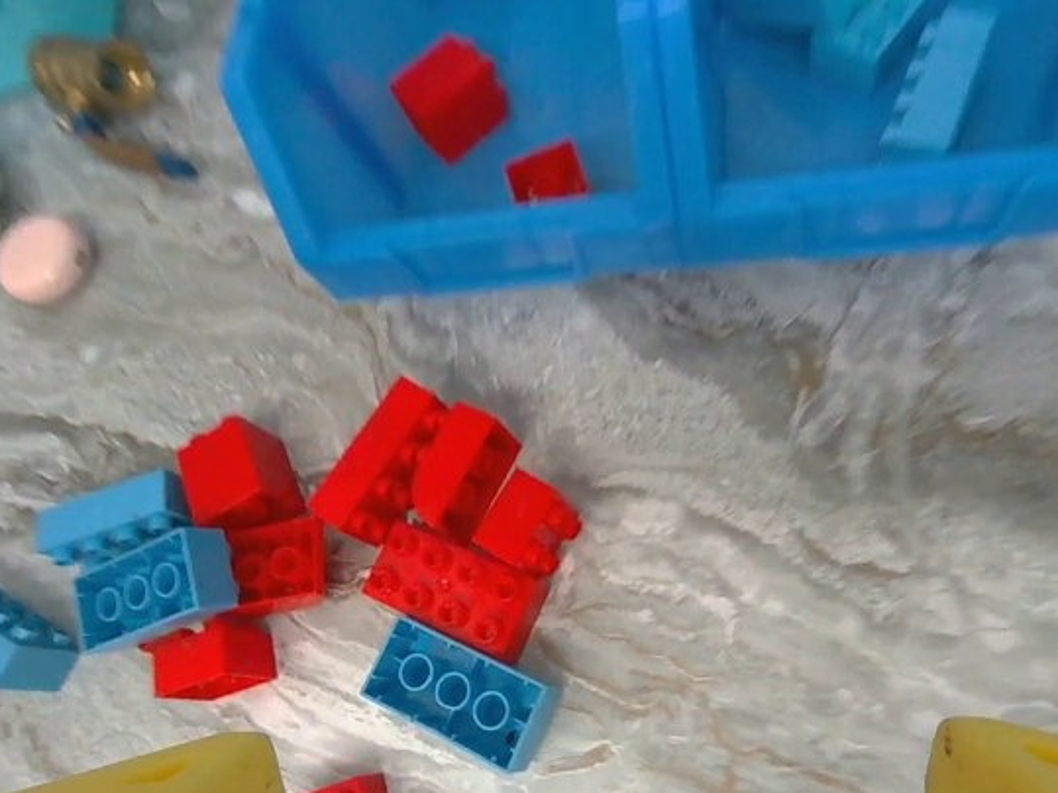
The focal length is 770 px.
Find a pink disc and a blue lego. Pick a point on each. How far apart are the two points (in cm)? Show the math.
Pink disc: pixel (44, 256), depth ≈ 39.5 cm
Blue lego: pixel (462, 691), depth ≈ 27.8 cm
Offset across the image ≈ 30.7 cm
Depth offset = 39.5 - 27.8 = 11.7 cm
Distance = sqrt(offset across the image^2 + depth offset^2) = sqrt(30.7^2 + 11.7^2) = 32.9 cm
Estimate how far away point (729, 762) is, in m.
0.262
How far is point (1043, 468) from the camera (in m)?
0.268
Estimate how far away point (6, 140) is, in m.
0.462
